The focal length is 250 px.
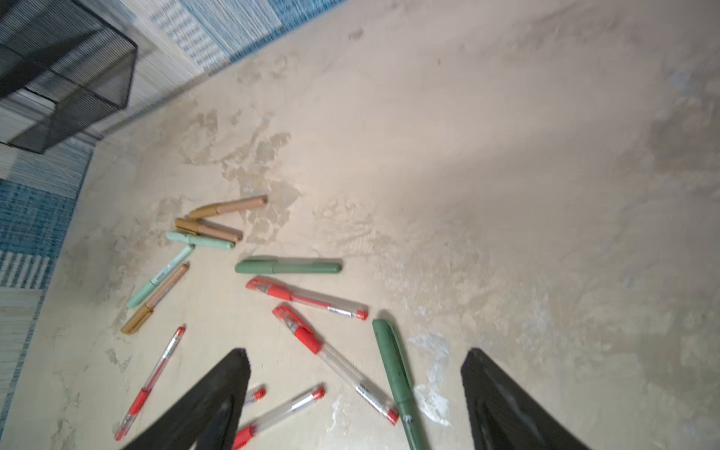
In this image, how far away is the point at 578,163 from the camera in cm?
19.2

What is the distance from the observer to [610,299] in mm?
165

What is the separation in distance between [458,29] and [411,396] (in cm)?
33.3

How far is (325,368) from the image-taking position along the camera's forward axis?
0.234 meters

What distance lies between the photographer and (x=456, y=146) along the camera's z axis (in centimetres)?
23.6

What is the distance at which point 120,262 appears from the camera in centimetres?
43.9

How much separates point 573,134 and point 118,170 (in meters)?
0.764

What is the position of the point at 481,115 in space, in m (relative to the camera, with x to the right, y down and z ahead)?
(0.116, -0.092, 0.234)

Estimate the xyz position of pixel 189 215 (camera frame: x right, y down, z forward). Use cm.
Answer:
(-24.0, -0.8, 36.7)

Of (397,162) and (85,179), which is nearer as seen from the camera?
(397,162)

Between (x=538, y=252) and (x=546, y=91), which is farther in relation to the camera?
(x=546, y=91)

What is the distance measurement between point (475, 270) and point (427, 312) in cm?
5.0

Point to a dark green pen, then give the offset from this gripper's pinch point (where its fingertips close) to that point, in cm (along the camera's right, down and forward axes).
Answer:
[396, 374], offset (3.3, 6.2, 10.5)

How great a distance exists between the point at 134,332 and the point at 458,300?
447mm

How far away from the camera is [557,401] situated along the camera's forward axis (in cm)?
16.3

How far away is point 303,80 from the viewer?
35.7 cm

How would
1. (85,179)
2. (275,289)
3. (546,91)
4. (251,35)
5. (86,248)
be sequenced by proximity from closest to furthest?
(546,91), (275,289), (251,35), (86,248), (85,179)

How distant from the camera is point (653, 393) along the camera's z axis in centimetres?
14.7
